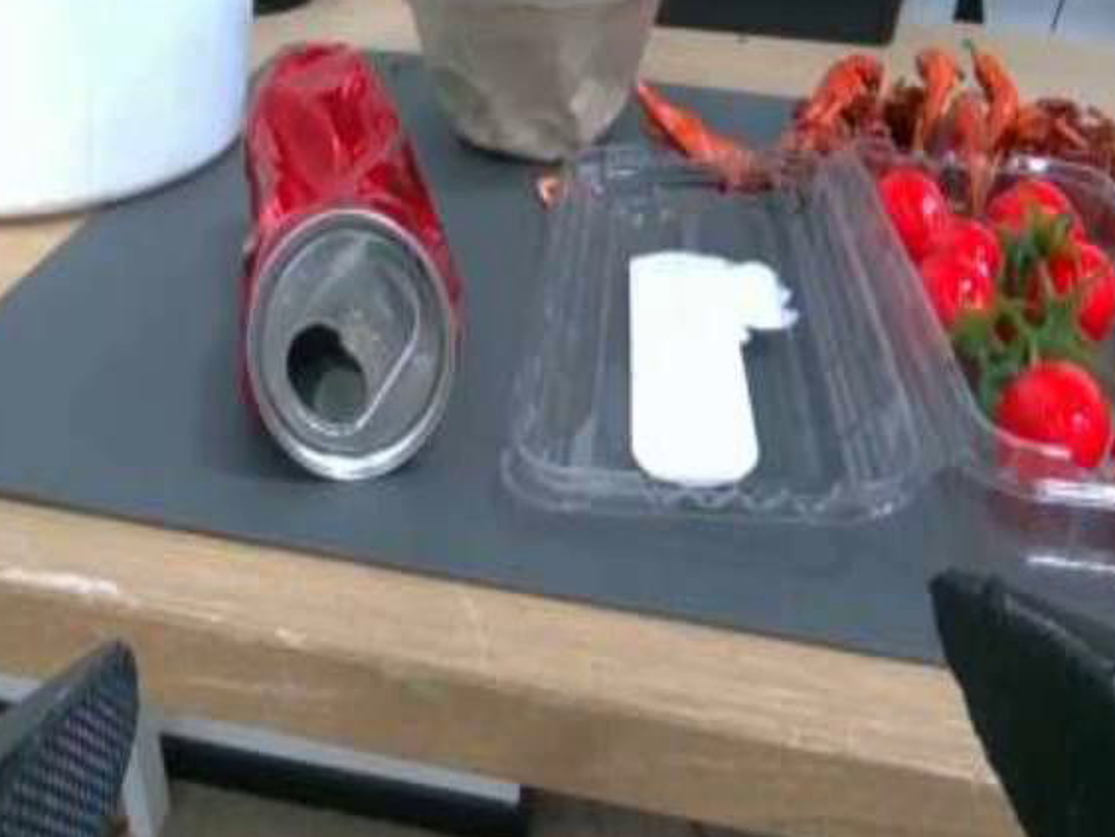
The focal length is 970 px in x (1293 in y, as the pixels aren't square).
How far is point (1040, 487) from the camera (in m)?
0.215
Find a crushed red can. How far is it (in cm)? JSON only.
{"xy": [352, 285], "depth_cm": 24.0}
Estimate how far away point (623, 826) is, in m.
1.199
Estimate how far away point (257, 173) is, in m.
0.316
